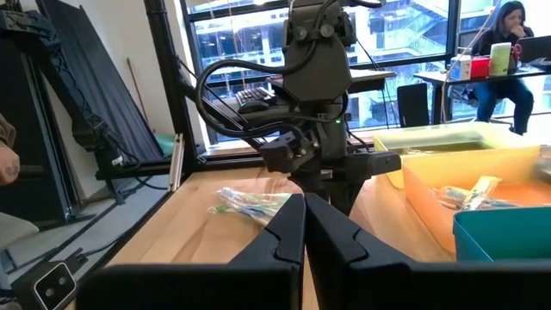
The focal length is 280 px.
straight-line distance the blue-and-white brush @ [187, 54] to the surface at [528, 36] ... not visible
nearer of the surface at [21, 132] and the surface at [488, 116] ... the surface at [21, 132]
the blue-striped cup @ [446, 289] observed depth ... not visible
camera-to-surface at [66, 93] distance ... 0.67m
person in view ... yes
